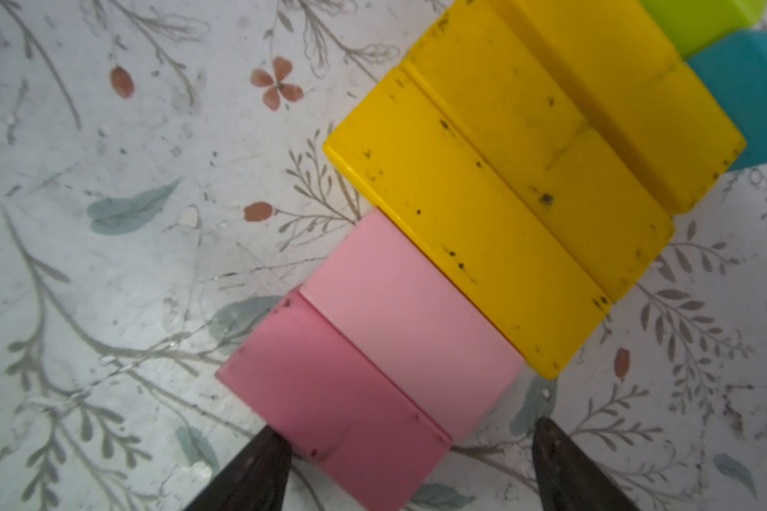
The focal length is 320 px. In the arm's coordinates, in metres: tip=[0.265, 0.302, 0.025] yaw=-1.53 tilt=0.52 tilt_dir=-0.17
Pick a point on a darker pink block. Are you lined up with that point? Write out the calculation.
Darker pink block: pixel (334, 402)
Where the gripper would land: (414, 441)
Offset right in the image ≈ -0.022 m
Offset up in the image ≈ 0.014 m
Image right, in the arm's axes = (cos(yaw), sin(yaw)) = (cos(-1.53), sin(-1.53)) = (0.041, -0.999)
Image up, in the arm's axes = (-sin(yaw), cos(yaw)) = (0.999, 0.041)
Move = offset right · image right + offset up · image up = -0.022 · (0.041, -0.999) + 0.014 · (0.999, 0.041) = (0.013, 0.023) m
New position = tip + move = (0.265, 0.302) + (0.013, 0.023) = (0.278, 0.325) m
Length of the move = √(0.013² + 0.023²) = 0.026 m
Lined up (within 0.02 m)? 0.026 ≥ 0.02, so no
